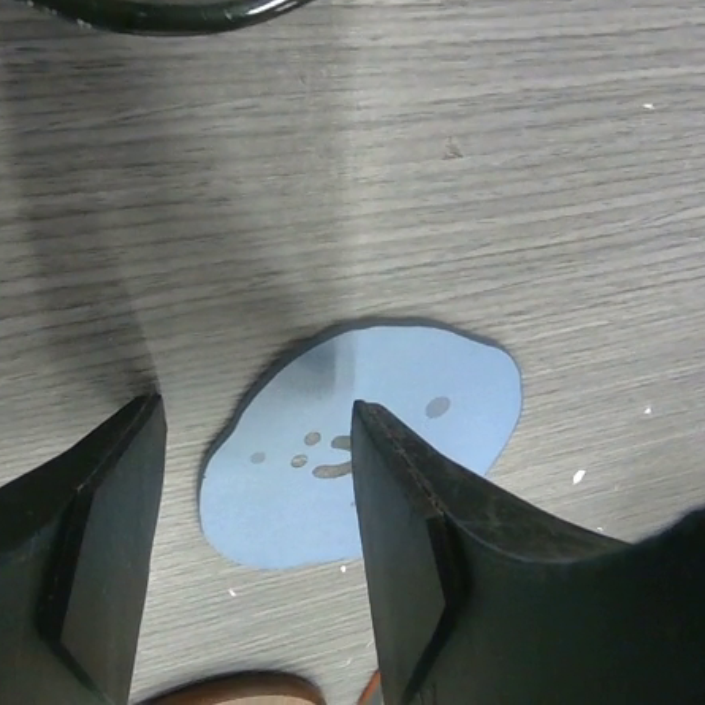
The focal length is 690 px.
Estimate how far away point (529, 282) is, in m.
0.16
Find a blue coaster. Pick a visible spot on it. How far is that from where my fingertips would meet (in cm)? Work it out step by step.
Where the fingertips would meet: at (252, 411), depth ≈ 14.9 cm
Blue coaster: at (274, 498), depth ≈ 17.8 cm
Forward = object depth − fingertip depth = 17.8 − 14.9 = 2.9 cm
Right of the fingertips ≈ 0.5 cm
Down from the fingertips ≈ 2.6 cm
Total distance = √(forward² + right² + down²) = √(2.9² + 0.5² + 2.6²) = 3.9 cm
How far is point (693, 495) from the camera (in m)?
0.24
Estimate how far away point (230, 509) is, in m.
0.17
